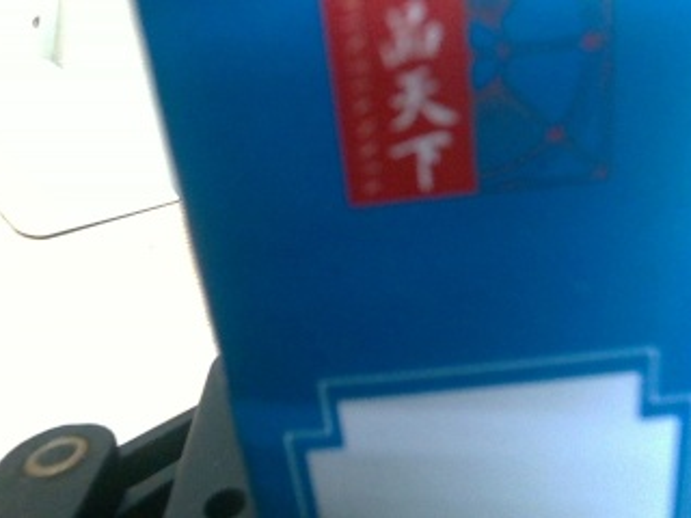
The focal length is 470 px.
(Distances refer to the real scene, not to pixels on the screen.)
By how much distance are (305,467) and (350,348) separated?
16 mm

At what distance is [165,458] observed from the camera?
7.4cm

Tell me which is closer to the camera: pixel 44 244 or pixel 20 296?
pixel 20 296

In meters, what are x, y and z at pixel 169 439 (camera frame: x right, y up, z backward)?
(-0.028, -0.028, -0.075)

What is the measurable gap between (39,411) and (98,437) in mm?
141

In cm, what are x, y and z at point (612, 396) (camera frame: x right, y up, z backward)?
(2.6, -1.4, -4.4)

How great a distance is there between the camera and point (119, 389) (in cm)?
19.9

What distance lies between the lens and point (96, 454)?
0.212ft

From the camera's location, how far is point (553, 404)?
4.5 cm

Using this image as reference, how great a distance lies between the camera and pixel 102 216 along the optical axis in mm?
251

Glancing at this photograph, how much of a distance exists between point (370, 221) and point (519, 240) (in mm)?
13

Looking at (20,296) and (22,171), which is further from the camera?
(22,171)

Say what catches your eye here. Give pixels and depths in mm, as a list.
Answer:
- blue cover (521, 249): 41 mm

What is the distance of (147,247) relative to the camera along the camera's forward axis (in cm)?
25.5

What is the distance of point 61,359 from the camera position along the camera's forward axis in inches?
7.76

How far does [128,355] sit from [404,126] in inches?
8.14

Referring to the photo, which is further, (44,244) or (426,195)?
(44,244)

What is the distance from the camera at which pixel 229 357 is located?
0.155 ft
